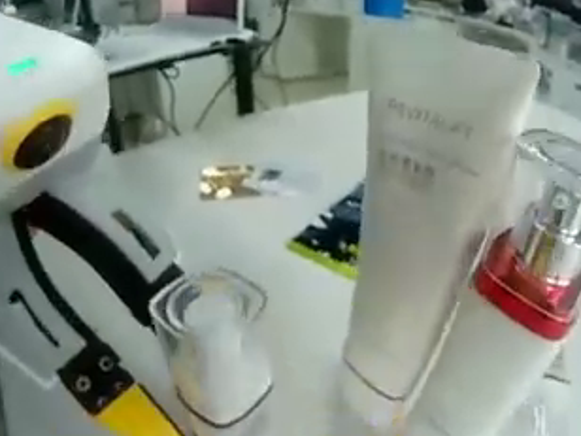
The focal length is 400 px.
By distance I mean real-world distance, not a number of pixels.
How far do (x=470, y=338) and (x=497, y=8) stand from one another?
549.0 cm

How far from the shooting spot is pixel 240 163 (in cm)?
46.8

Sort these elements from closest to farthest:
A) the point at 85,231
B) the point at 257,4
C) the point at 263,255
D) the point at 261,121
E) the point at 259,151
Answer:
the point at 85,231
the point at 263,255
the point at 259,151
the point at 261,121
the point at 257,4

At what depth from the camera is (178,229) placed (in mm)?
353

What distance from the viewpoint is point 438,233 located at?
0.129 m

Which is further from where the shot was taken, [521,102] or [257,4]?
[257,4]

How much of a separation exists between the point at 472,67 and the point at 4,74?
0.130 m

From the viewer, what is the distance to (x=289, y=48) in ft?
11.381

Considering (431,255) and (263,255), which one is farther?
(263,255)

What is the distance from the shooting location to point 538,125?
68.8cm

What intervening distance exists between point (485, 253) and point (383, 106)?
2.30 inches

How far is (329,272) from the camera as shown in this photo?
0.303 metres

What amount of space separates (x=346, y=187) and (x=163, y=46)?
1.125ft

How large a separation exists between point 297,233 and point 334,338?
0.394 feet

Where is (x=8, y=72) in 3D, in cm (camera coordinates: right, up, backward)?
(-7.3, 4.2, -8.3)

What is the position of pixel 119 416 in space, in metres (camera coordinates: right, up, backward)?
(-0.062, -0.073, -0.125)

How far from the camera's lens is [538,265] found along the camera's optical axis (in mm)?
101

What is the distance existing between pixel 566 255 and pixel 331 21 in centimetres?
363.4

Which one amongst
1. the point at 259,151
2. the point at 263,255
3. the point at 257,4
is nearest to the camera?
the point at 263,255

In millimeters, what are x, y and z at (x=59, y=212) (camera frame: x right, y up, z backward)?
(-93, 5, -144)

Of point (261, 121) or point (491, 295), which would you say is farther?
point (261, 121)

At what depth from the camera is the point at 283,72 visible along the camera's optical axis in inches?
141.81

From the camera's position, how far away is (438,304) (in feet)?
0.453
